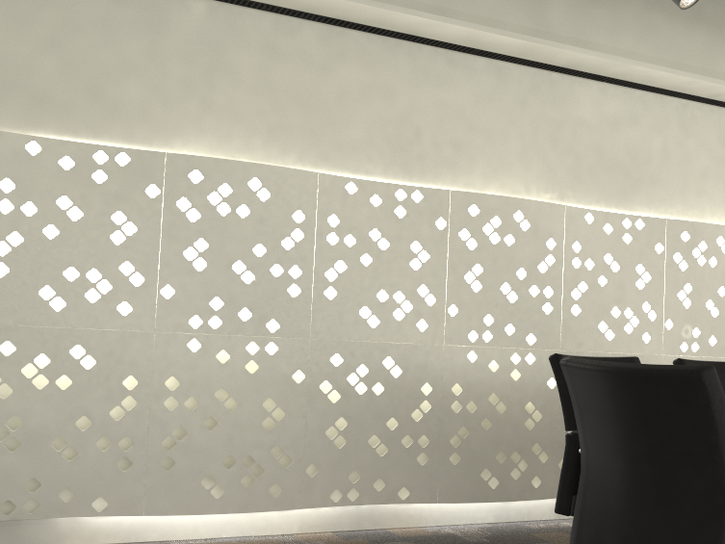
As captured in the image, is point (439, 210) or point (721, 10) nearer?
point (439, 210)

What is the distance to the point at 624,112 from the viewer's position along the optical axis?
4.09 meters

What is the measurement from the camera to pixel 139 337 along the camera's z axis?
3.03 m

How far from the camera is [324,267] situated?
3341 mm

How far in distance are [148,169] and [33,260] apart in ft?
1.68

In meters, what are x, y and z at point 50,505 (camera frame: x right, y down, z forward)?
(-1.06, 0.79, 2.90)

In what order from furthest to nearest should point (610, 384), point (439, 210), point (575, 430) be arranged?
point (439, 210) → point (575, 430) → point (610, 384)

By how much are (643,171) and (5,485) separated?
3.09 m

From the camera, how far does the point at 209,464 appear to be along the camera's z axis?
3.10 metres

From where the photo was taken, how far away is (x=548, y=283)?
3782mm

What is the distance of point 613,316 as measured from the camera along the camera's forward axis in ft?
12.8

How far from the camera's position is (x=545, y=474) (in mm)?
3719

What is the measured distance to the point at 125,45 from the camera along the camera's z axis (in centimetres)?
312

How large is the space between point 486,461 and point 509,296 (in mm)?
727

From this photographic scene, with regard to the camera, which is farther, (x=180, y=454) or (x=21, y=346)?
(x=180, y=454)

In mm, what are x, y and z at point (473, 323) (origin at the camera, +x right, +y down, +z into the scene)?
(470, 221, 3623)

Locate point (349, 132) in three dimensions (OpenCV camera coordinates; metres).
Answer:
(-0.05, -0.57, 3.48)

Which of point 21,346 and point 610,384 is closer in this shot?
point 610,384

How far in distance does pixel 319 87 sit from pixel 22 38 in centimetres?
111

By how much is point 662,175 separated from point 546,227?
804mm

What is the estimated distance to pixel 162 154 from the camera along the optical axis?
3.10m

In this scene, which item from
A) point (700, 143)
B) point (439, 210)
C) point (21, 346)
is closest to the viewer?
point (21, 346)

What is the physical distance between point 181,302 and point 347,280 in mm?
658
